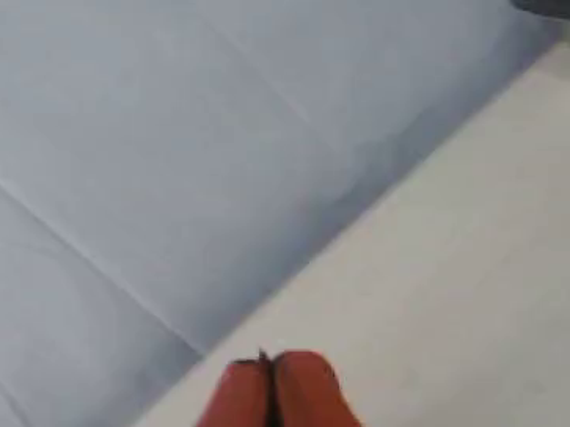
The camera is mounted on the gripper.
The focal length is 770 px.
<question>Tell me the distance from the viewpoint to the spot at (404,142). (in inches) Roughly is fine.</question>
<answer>29 inches</answer>
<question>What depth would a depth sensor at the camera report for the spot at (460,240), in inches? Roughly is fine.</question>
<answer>21 inches</answer>
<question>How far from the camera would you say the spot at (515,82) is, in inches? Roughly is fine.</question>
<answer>26 inches</answer>
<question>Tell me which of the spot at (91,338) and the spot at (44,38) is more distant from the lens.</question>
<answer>the spot at (91,338)</answer>
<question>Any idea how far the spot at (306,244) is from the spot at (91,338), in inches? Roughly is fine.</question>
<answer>9 inches</answer>
